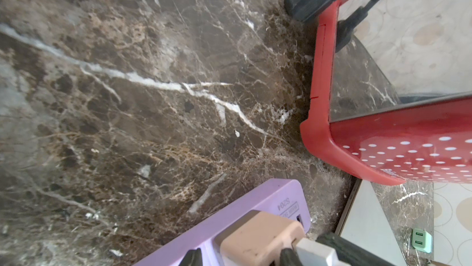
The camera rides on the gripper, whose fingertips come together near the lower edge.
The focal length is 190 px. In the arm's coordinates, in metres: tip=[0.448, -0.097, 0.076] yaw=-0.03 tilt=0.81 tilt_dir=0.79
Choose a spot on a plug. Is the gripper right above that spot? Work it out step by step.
Plug: at (249, 245)
Where the gripper would land: (220, 247)
Offset right in the image ~ 0.011 m
Offset up in the image ~ 0.002 m
Image right, in the arm's axes = (cos(yaw), sin(yaw)) = (cos(-0.03), sin(-0.03)) = (1.000, -0.030)
Image up, in the arm's axes = (-sin(yaw), cos(yaw)) = (0.030, 1.000)
Move = offset right * image right + offset up * image up = 0.011 * (1.000, -0.030) + 0.002 * (0.030, 1.000) = (0.011, 0.002) m
Target = tip + move = (0.448, -0.097) + (0.011, 0.002) = (0.459, -0.095) m
Length of the move = sqrt(0.011**2 + 0.002**2) = 0.011 m
Lined up (within 0.02 m)? 0.011 < 0.02, so yes
